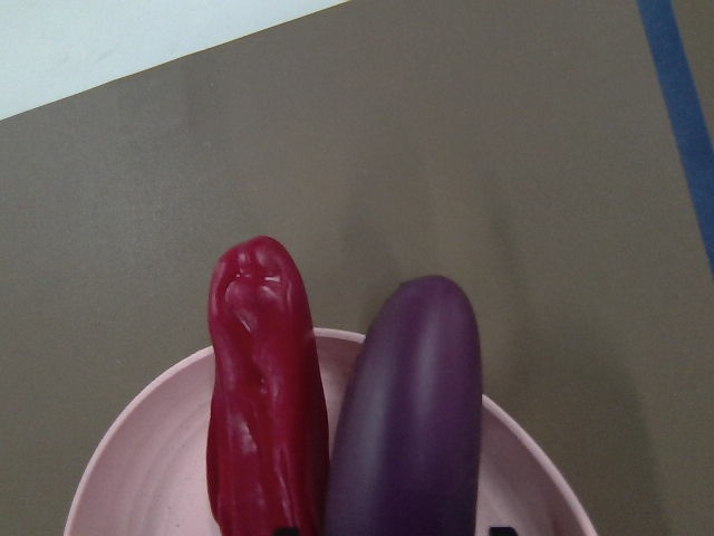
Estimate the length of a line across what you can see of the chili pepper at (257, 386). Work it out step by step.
Real span ≈ 3.4 cm
Edges: (214, 386), (321, 386)
Span in pixels = 321 - 214 = 107 px
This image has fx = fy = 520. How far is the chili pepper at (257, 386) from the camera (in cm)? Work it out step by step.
Distance from the camera = focal length · real span / span in pixels = 520 · 3.4 / 107 = 16.5 cm
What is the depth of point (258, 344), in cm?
15.9
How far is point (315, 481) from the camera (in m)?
0.159
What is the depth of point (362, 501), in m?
0.133
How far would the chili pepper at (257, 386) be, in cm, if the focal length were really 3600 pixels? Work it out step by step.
Distance from the camera = focal length · real span / span in pixels = 3600 · 3.4 / 107 = 114.4 cm
